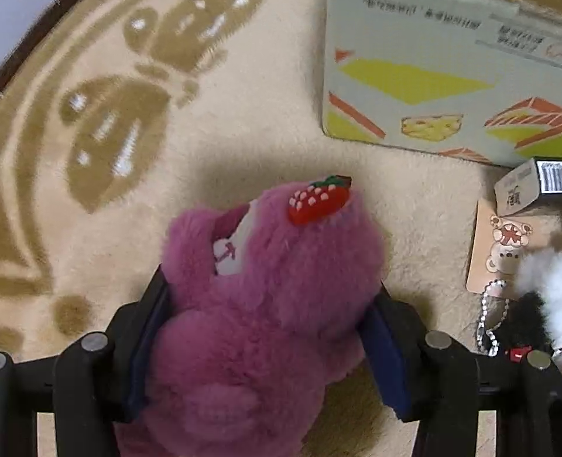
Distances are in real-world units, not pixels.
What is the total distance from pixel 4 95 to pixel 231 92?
0.223 meters

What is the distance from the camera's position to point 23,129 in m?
0.214

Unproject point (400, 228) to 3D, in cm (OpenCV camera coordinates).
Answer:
(5.8, 0.1, 17.0)

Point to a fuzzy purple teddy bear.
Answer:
(259,323)

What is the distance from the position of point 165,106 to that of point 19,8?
3.189ft

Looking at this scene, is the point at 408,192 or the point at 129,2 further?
the point at 129,2

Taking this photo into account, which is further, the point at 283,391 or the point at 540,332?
the point at 540,332

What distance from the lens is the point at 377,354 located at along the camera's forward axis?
0.090 meters

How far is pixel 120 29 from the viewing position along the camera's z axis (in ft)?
0.759

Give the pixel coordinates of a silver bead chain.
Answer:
[490,323]

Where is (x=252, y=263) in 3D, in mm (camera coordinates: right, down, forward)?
(-7, 9, 94)

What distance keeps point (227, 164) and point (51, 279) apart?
12.7 centimetres

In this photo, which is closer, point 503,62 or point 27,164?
point 503,62

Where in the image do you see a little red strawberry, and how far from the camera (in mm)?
(321, 197), 92 mm

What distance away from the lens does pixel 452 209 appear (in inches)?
6.70

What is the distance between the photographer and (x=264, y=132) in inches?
7.29

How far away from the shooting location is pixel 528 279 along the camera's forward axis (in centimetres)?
13.2

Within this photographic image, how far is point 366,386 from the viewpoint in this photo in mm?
151

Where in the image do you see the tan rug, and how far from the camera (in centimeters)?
(37, 147), 20.9 centimeters

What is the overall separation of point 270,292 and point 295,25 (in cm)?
18.3

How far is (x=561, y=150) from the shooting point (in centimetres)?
13.6
